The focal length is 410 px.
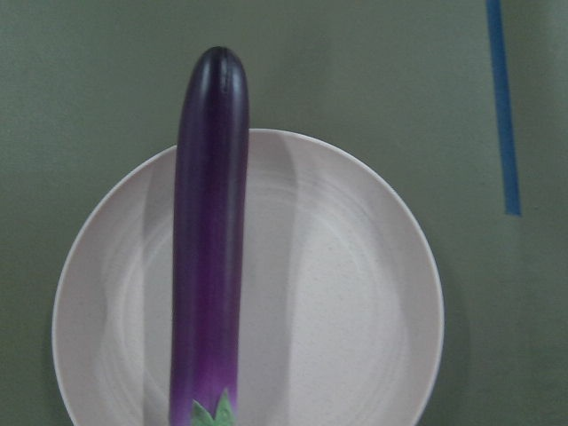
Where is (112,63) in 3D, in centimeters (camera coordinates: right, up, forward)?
(-12.9, 11.4, 30.8)

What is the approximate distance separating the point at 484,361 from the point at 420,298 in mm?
62

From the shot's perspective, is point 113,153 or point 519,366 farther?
point 113,153

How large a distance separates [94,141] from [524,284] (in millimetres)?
310

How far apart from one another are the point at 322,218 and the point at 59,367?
181mm

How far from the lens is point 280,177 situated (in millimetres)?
279

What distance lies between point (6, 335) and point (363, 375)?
0.23 meters

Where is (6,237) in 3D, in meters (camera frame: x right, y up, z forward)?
(-0.192, -0.015, 0.284)

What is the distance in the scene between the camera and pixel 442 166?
0.937 ft

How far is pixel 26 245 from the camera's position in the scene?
0.28 meters

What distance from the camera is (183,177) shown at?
0.23 meters

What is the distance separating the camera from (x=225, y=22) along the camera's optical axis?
1.024 feet

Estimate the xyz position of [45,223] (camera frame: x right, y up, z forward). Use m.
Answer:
(-0.165, -0.005, 0.286)

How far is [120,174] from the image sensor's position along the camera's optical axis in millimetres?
291

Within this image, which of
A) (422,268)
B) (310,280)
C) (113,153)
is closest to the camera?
(422,268)

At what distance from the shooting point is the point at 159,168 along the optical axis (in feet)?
0.85

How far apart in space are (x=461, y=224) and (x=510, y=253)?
0.04 meters

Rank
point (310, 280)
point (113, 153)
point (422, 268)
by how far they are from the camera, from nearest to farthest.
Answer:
1. point (422, 268)
2. point (310, 280)
3. point (113, 153)

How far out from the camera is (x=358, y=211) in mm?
271

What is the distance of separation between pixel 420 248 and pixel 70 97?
0.878 ft

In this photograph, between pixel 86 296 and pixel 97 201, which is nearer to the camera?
pixel 86 296

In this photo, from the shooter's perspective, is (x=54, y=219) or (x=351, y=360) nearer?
(x=351, y=360)

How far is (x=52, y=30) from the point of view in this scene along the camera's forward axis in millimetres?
315
